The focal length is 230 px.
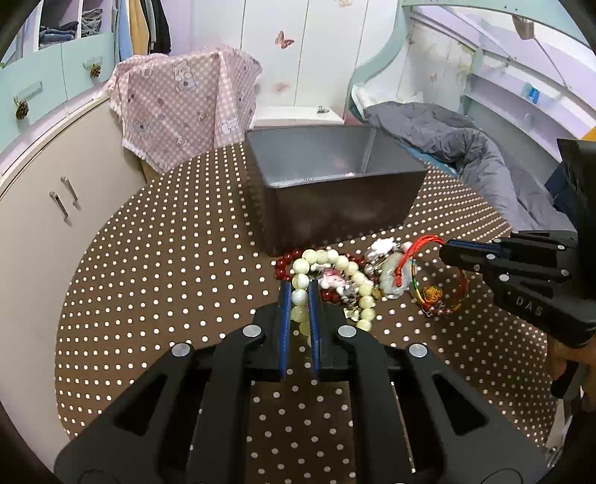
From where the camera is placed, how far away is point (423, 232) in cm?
21.6

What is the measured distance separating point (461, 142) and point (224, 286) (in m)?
1.194

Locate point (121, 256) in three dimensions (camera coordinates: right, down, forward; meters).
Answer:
(-0.159, 0.023, 0.160)

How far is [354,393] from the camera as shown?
5.3 centimetres

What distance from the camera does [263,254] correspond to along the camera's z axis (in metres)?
0.181

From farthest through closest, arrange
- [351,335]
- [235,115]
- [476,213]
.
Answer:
1. [235,115]
2. [476,213]
3. [351,335]

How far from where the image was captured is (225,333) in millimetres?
132

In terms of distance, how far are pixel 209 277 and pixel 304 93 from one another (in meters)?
1.593

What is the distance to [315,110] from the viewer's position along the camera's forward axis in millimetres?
1431

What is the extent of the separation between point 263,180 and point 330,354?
0.104m

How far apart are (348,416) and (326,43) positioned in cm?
171.0

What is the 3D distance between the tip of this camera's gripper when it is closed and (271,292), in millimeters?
35

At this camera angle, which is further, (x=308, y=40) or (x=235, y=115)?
(x=308, y=40)

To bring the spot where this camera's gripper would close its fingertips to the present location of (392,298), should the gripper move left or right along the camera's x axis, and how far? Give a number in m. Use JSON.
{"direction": "right", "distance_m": 0.071}

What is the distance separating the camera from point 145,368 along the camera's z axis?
0.103 m

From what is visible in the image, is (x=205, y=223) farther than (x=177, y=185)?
No

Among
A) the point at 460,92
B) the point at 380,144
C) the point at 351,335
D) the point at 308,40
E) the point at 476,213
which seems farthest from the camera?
the point at 460,92

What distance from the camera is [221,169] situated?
0.849 ft

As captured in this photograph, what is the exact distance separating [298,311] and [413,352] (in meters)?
0.072

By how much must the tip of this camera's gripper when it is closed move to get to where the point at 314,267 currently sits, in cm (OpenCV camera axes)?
(1.1, -0.9, 2.5)

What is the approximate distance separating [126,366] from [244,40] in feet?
5.344

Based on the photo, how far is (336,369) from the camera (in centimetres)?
6.4

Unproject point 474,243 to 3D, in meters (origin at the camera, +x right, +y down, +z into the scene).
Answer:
(0.142, 0.011, 0.147)

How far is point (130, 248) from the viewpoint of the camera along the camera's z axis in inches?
6.59

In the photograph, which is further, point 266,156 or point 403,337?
point 266,156

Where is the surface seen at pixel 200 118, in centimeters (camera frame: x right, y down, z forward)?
(-37.9, -42.8, 74.9)

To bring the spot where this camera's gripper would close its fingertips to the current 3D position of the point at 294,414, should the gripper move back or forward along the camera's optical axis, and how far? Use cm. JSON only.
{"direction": "back", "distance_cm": 3.0}
